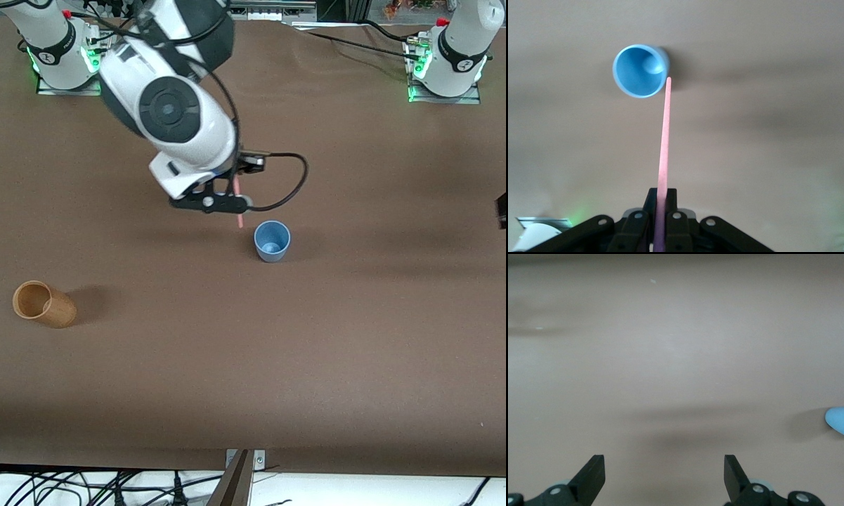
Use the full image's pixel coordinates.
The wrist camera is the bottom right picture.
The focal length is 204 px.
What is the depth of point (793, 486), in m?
0.55
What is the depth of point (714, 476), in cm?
55.7
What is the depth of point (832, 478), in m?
0.55
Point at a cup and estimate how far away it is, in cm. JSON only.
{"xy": [836, 419], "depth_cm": 48.8}
